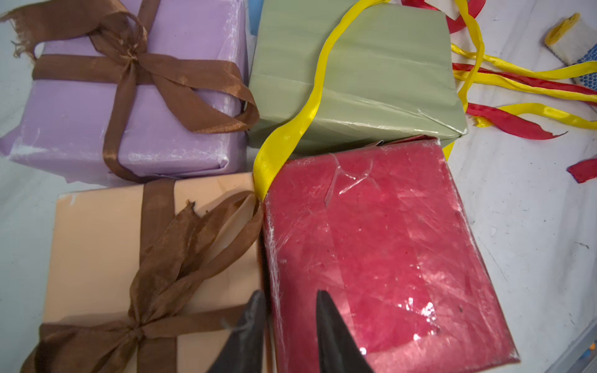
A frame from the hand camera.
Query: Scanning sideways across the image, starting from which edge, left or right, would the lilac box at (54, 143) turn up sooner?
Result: left
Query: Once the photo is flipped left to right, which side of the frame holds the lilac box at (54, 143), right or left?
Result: right
